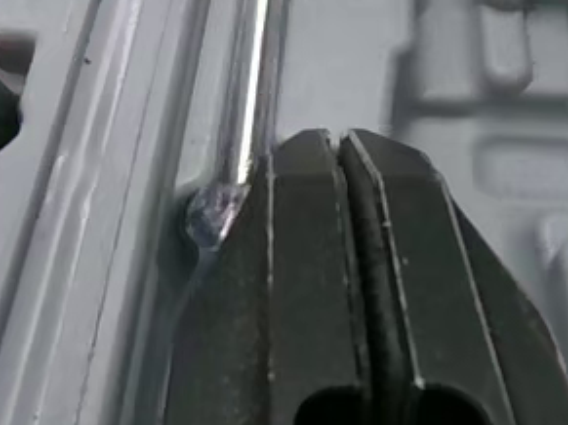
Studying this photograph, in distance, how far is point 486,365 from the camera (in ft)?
0.199

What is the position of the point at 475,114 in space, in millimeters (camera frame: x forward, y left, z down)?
(116, -29, -15)

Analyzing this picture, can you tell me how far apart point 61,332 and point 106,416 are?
0.040 feet

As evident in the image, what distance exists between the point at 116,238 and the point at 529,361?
0.053 meters

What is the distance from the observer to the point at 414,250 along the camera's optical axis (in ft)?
0.237

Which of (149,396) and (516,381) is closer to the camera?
(516,381)

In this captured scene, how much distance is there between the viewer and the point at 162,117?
107 mm

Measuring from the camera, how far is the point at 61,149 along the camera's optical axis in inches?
4.19

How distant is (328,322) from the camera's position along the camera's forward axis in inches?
2.49

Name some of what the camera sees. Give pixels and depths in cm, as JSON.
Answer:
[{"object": "slim screwdriver shaft", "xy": [260, 12], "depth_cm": 12.2}]

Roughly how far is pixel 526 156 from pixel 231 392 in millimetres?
68

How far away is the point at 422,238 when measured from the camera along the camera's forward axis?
0.245ft

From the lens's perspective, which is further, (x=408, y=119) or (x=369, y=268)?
(x=408, y=119)

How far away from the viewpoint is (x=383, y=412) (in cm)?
6.1

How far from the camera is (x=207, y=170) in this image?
104 millimetres

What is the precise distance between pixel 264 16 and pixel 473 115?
0.037 meters

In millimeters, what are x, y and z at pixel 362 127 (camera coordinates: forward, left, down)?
(107, -11, -12)

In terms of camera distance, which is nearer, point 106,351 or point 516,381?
point 516,381
